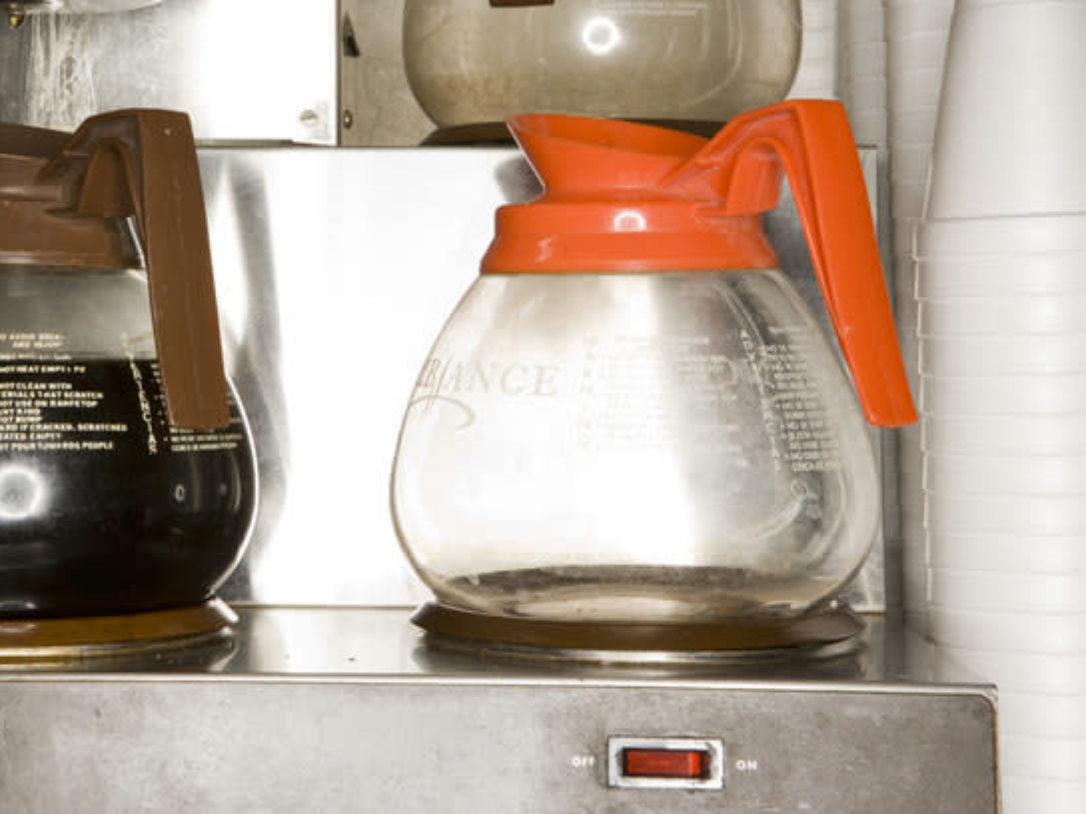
The coffee pot at (657, 386) is approximately one hundred fifty-six millimetres in width.
Relative to the camera, the coffee pot at (657, 386) sits at a depth of nine hundred fifty millimetres.
The distance separating the coffee pot at (657, 386) and the brown-handled coffee pot at (24, 390) is roughly two hundred eleven millimetres.
